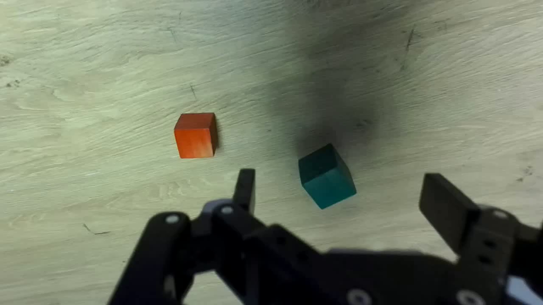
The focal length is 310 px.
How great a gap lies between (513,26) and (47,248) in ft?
2.21

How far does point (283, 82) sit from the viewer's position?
1.119 feet

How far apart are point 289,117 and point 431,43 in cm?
16.7

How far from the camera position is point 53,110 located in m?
0.35

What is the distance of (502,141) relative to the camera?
39.1 cm

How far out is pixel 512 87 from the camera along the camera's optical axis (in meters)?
0.35

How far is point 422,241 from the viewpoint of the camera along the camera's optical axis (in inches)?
19.37

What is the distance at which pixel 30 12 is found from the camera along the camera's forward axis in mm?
297

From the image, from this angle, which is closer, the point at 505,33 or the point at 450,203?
the point at 450,203

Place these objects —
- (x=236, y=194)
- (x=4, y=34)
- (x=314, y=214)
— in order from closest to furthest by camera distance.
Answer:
(x=236, y=194)
(x=4, y=34)
(x=314, y=214)

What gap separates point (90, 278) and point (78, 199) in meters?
0.18

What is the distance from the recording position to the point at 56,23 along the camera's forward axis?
0.30 meters

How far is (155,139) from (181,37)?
0.13 meters

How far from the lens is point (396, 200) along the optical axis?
0.44 metres

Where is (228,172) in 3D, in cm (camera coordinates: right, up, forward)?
(-5.8, -2.5, 40.7)

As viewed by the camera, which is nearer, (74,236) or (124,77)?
(124,77)

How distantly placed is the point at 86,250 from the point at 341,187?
40.5cm

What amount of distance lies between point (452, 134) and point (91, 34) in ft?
1.38

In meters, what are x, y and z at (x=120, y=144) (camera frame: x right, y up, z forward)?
(-0.186, 0.011, 0.378)

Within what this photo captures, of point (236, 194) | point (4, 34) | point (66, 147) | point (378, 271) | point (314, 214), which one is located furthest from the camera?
point (314, 214)

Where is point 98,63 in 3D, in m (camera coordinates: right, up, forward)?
(-0.182, 0.094, 0.324)

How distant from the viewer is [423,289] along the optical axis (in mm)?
83

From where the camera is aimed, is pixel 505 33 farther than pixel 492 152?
No
